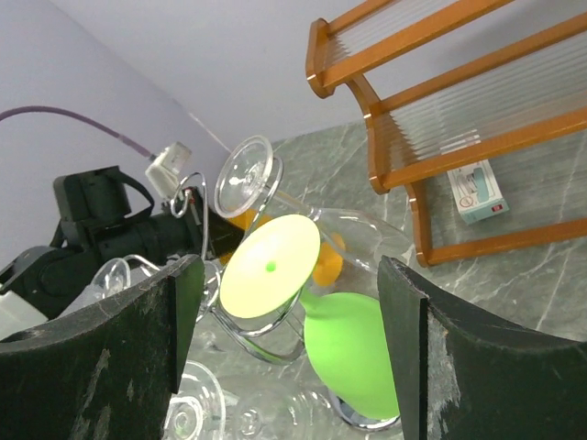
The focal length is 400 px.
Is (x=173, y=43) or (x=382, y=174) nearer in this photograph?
(x=382, y=174)

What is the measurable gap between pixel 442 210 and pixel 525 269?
14.2 centimetres

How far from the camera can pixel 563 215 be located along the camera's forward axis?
47.4 centimetres

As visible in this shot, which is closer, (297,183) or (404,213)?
(404,213)

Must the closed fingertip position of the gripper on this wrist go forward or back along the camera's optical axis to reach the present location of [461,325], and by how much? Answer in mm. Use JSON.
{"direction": "back", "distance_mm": 70}

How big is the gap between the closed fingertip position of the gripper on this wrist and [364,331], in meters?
0.15

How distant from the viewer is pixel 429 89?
0.49 meters

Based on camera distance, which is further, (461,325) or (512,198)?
(512,198)

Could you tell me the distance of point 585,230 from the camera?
1.427 ft

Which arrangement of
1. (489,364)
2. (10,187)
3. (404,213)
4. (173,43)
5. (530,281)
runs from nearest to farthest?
(489,364), (530,281), (404,213), (10,187), (173,43)

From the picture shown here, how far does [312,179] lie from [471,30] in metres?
0.38

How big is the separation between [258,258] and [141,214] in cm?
27.7

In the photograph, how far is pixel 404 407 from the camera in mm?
110

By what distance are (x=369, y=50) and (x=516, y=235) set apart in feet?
0.95

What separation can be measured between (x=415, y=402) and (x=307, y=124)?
0.81 metres

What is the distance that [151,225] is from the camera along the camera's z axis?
48.3 centimetres

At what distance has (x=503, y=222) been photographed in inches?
20.31

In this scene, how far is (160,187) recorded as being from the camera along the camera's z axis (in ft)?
1.65

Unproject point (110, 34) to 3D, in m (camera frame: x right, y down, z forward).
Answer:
(-0.364, -0.369, 0.794)

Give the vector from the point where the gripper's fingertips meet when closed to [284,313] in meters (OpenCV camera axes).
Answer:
(-0.003, 0.034, 0.071)

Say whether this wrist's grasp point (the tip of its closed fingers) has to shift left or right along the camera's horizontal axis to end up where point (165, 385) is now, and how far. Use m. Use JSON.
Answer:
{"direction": "left", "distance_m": 0.034}

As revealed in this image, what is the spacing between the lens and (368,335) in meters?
0.28

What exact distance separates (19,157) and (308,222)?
0.66 metres

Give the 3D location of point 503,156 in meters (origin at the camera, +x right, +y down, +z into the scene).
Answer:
(0.303, -0.092, 0.560)

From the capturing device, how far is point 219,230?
1.772 feet

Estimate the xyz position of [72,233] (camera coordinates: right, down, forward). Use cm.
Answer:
(-23.2, 1.4, 42.3)

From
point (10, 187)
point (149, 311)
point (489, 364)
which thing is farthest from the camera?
point (10, 187)
